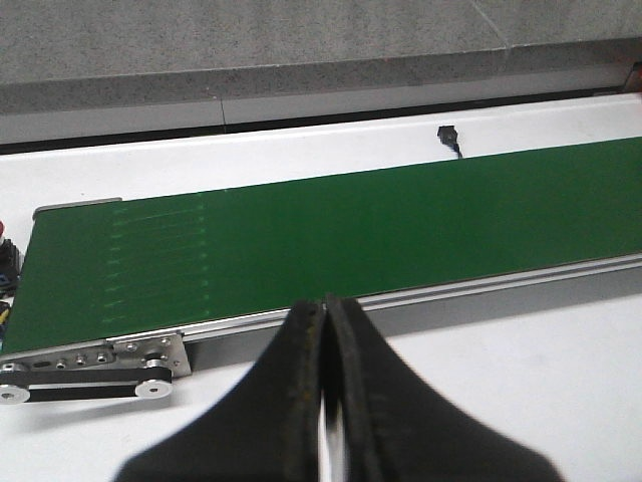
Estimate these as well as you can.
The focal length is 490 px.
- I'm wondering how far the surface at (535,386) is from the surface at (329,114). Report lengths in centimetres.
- Around 41.4 centimetres.
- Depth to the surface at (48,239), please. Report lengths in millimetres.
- It's about 432 millimetres away.
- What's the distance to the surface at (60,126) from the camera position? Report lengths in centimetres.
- That's 60.7 centimetres.
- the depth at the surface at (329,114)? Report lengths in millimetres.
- Approximately 670 millimetres.
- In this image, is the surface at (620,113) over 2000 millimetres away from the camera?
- nope
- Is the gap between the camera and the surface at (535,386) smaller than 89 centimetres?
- yep
